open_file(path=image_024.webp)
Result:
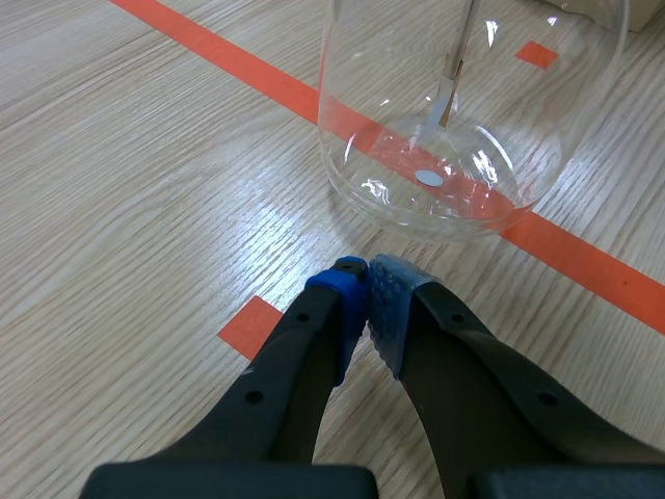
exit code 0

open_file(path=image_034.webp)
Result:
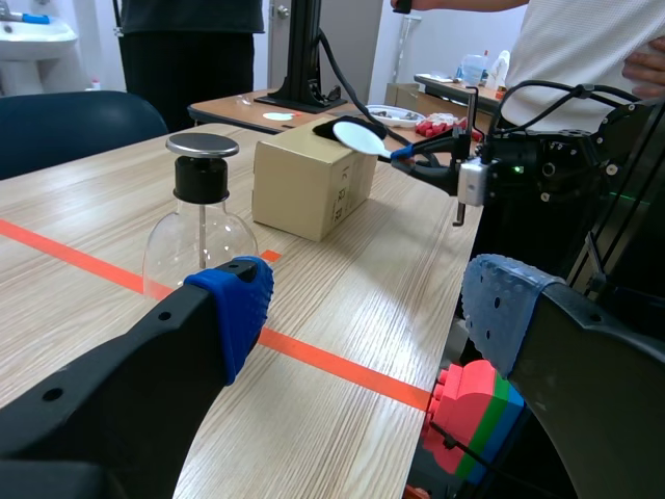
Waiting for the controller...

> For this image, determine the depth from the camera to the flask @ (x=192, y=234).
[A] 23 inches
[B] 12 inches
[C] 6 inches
[B] 12 inches
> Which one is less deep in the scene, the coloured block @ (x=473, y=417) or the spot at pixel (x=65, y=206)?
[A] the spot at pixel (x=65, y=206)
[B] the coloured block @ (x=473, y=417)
[B] the coloured block @ (x=473, y=417)
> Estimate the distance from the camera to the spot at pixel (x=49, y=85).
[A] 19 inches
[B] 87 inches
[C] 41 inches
[B] 87 inches
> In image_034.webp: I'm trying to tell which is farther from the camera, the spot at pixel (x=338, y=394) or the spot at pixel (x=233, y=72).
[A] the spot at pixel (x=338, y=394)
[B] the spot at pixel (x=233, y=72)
[B] the spot at pixel (x=233, y=72)
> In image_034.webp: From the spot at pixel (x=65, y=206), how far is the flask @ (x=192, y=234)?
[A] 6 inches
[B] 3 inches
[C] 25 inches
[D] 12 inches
[D] 12 inches
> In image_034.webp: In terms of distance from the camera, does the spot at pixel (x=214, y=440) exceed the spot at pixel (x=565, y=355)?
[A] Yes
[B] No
[A] Yes
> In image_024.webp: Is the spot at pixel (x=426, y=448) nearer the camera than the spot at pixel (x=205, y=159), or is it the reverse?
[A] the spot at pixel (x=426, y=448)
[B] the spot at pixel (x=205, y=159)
[A] the spot at pixel (x=426, y=448)
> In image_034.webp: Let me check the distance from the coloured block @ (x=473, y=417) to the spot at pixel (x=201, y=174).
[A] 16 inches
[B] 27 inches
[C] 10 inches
[C] 10 inches
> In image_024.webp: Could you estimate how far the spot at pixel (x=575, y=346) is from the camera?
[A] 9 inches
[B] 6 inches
[B] 6 inches
